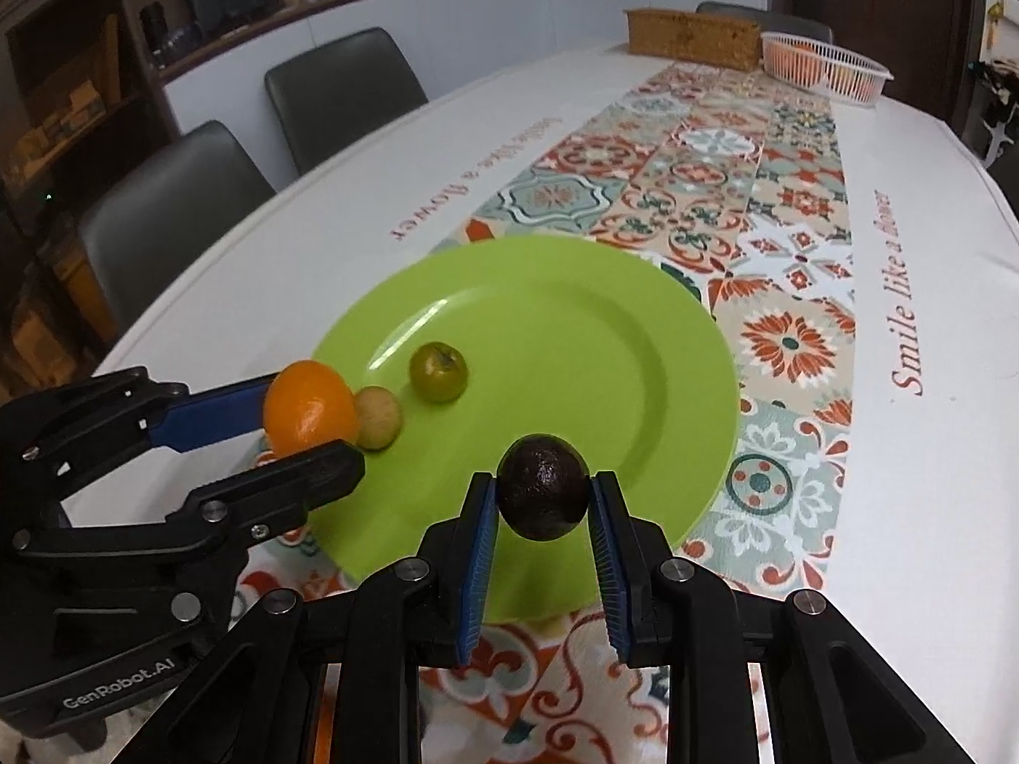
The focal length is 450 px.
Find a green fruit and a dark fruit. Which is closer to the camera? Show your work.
Green fruit: at (437, 366), depth: about 20.7 cm
Dark fruit: at (542, 478), depth: about 11.2 cm
Depths: 11.2 < 20.7
Closer to the camera: dark fruit
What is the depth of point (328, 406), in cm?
13.1
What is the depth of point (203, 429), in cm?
11.8
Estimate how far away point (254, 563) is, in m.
0.17
